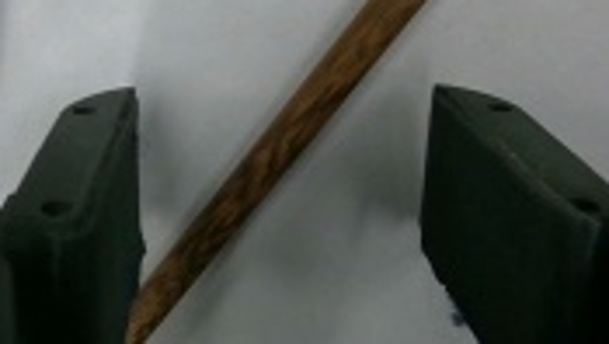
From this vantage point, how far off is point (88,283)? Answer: ~6.9cm
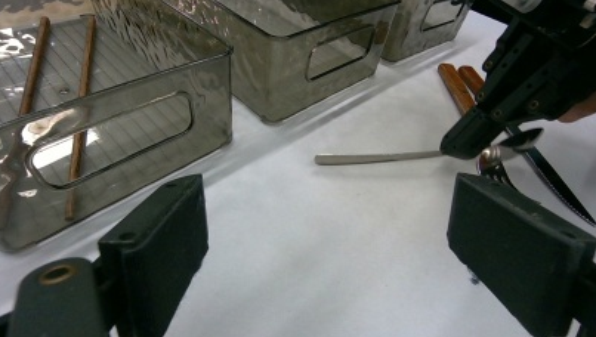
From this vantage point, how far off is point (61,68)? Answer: ~28.2cm
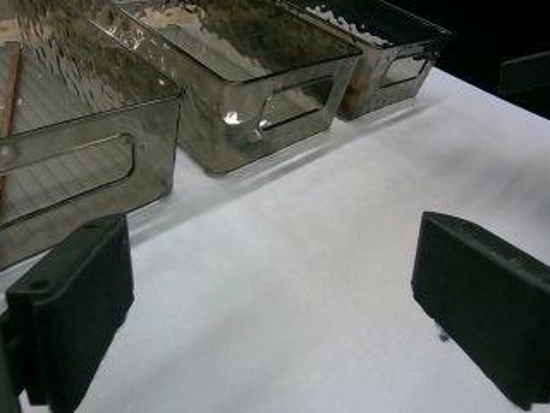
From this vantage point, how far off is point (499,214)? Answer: ~33.4cm
